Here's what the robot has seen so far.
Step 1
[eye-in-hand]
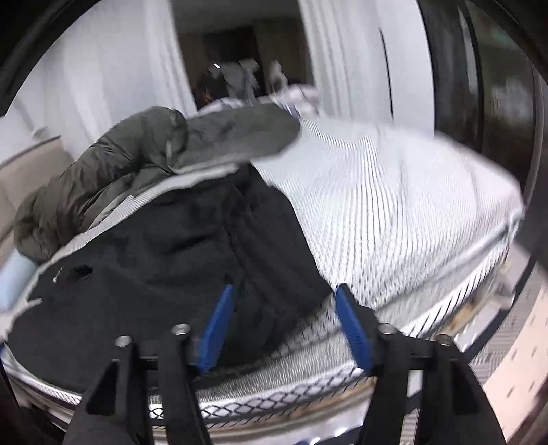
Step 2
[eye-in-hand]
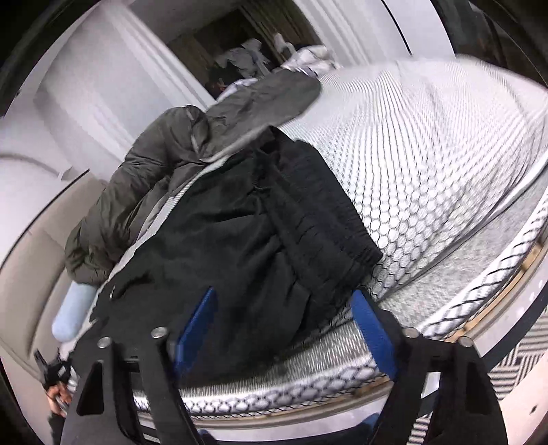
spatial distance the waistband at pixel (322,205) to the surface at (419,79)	34.2 cm
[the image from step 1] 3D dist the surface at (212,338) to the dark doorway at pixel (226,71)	350.0 cm
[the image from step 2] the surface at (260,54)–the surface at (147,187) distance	294.8 cm
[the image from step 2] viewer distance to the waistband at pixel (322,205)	17.3 cm
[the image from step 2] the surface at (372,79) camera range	36.3 cm
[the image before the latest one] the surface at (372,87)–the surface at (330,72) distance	39.1 cm
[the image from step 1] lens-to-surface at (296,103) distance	114.7 cm
